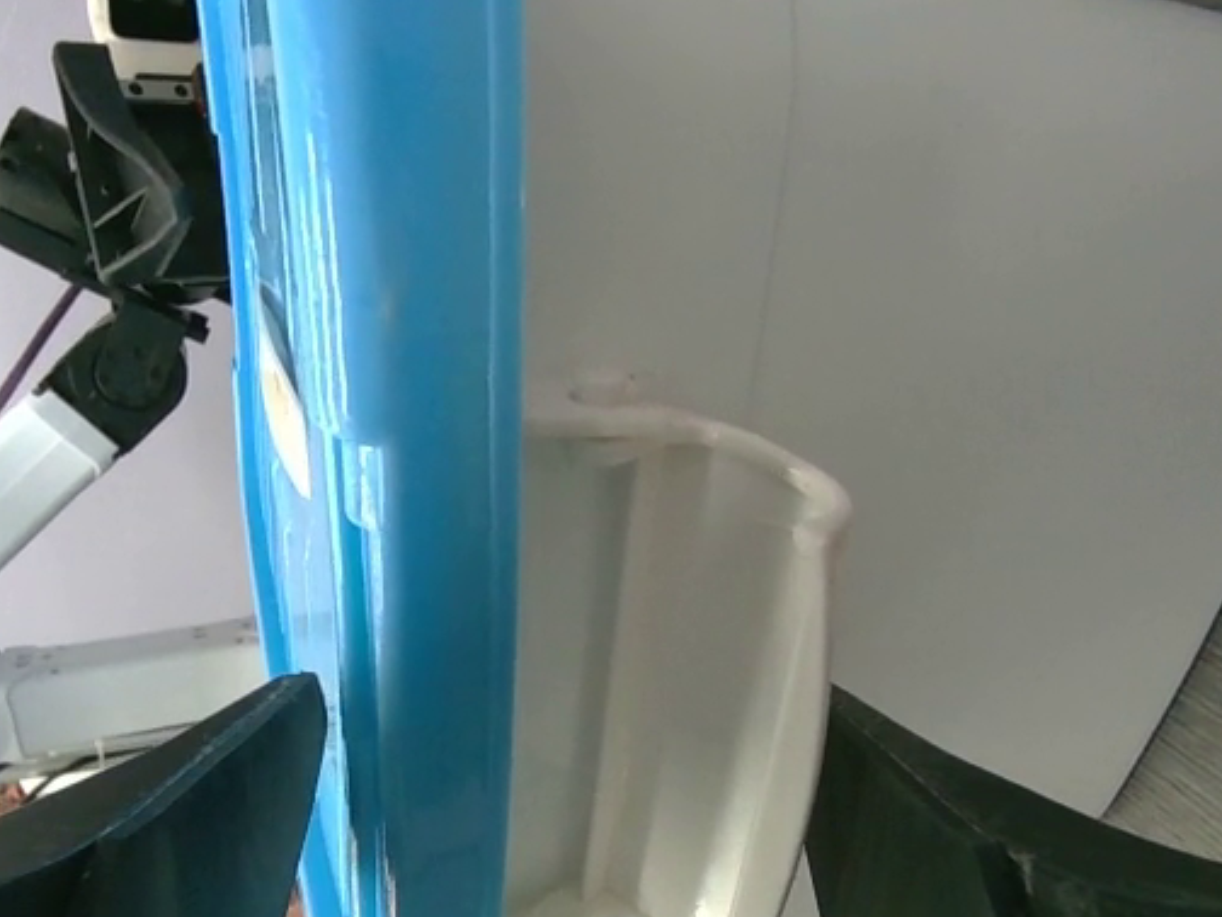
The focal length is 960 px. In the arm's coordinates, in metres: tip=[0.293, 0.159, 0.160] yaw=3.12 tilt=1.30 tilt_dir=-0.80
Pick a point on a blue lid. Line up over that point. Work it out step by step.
Blue lid: at (367, 103)
Where the gripper would land: (964, 653)
Gap right in the image ~ 0.054 m (measured parallel to the ground, though from here the point appears left of the landing spot)
Gap up in the image ~ 0.067 m
Image right, in the arm's axes = (cos(yaw), sin(yaw)) = (cos(3.12), sin(3.12)) = (-1.000, 0.022)
Image up, in the arm's axes = (-sin(yaw), cos(yaw)) = (-0.022, -1.000)
Move = gap right * image right + gap up * image up = 0.054 * (-1.000, 0.022) + 0.067 * (-0.022, -1.000) = (-0.055, -0.066) m
New position = tip + move = (0.293, 0.159) + (-0.055, -0.066) = (0.238, 0.093) m
Length of the move = sqrt((-0.055)**2 + (-0.066)**2) = 0.086 m
Lined up already (within 0.02 m)? 0.086 >= 0.02, so no
